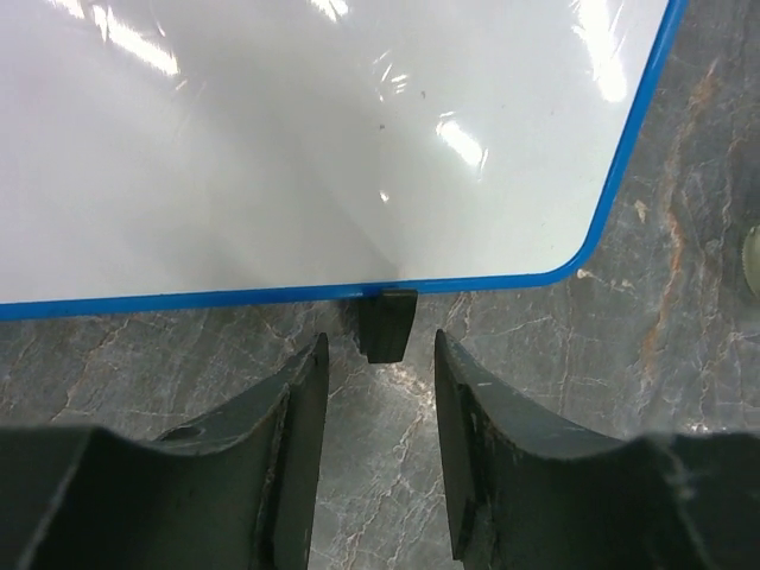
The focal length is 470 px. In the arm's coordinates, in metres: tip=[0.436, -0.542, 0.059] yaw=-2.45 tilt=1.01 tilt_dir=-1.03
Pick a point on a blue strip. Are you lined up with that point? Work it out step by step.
Blue strip: at (43, 309)
Where the gripper would land if it went straight down: (362, 346)
Offset right in the image ≈ -0.103 m
Offset up in the image ≈ 0.012 m
Image right, in the arm's axes = (cos(yaw), sin(yaw)) = (cos(-2.45), sin(-2.45)) = (-0.770, -0.638)
Image up, in the arm's axes = (-sin(yaw), cos(yaw)) = (0.638, -0.770)
Move = offset right × image right + offset up × image up = -0.103 × (-0.770, -0.638) + 0.012 × (0.638, -0.770) = (0.087, 0.056) m
New position = tip + move = (0.436, -0.542) + (0.087, 0.056) = (0.523, -0.486) m
Distance to move = √(0.087² + 0.056²) = 0.103 m
Lined up (within 0.02 m)? 0.103 ≥ 0.02, so no
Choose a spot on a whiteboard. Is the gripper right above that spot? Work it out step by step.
Whiteboard: at (204, 153)
Where the gripper would land if it went straight down: (362, 346)
Offset right in the image ≈ -0.053 m
Offset up in the image ≈ 0.055 m
Image right, in the arm's axes = (cos(yaw), sin(yaw)) = (cos(-2.45), sin(-2.45)) = (-0.770, -0.638)
Image up, in the arm's axes = (-sin(yaw), cos(yaw)) = (0.638, -0.770)
Move = offset right × image right + offset up × image up = -0.053 × (-0.770, -0.638) + 0.055 × (0.638, -0.770) = (0.076, -0.009) m
New position = tip + move = (0.436, -0.542) + (0.076, -0.009) = (0.512, -0.551) m
Distance to move = √(0.076² + (-0.009)²) = 0.077 m
Lined up (within 0.02 m)? 0.077 ≥ 0.02, so no
